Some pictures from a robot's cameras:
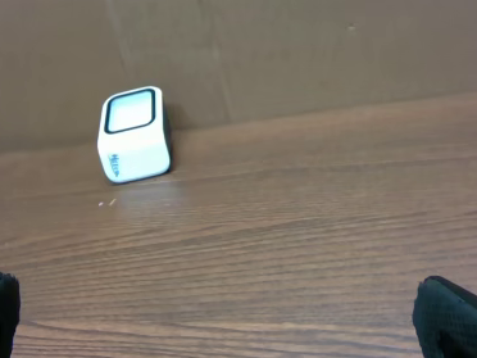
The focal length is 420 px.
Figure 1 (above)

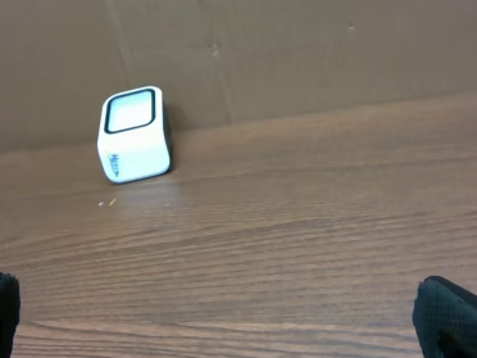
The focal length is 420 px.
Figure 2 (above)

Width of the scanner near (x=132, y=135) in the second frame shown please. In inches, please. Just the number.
3.6
